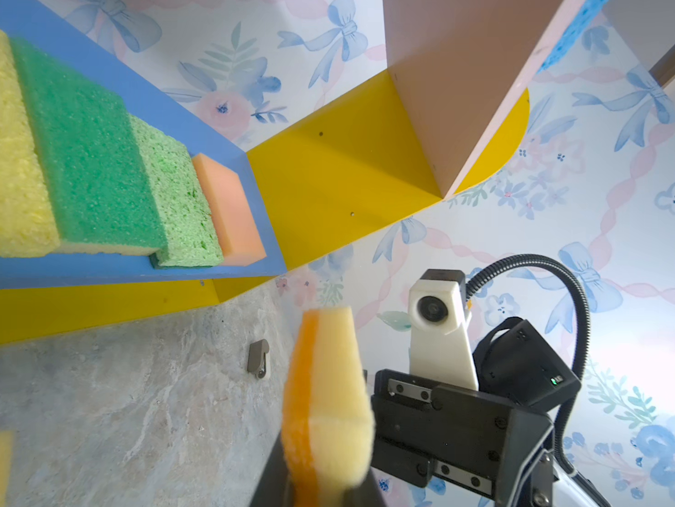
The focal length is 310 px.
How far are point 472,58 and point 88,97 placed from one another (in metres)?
0.250

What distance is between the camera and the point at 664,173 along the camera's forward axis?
2.209 feet

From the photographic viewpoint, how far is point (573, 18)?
13.4cm

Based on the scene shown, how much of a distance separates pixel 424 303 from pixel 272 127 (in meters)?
0.688

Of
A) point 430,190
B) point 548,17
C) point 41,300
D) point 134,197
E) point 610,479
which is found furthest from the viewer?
point 610,479

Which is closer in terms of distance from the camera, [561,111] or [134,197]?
[134,197]

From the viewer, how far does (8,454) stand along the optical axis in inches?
7.52

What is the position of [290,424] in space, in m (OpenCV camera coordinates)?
(-0.011, 0.037, 0.070)

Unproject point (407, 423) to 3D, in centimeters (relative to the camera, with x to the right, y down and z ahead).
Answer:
(5.3, 12.1, 23.6)

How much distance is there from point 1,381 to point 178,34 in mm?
510

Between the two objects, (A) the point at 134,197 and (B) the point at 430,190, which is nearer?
(A) the point at 134,197

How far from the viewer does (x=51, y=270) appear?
15.2 cm

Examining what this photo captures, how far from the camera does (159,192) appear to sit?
227 millimetres

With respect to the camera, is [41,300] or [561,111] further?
[561,111]

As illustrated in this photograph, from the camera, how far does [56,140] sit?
0.525 feet

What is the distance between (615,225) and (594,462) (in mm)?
448

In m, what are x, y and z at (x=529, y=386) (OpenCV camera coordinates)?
(0.154, 0.100, 0.256)

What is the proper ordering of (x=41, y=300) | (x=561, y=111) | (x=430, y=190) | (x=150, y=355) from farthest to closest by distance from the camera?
(x=561, y=111) → (x=430, y=190) → (x=150, y=355) → (x=41, y=300)

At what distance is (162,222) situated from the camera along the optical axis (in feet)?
0.710

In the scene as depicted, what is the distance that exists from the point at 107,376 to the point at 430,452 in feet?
1.015

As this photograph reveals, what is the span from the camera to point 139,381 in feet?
1.061

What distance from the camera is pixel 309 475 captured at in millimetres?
66

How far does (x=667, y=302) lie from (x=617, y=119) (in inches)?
14.44
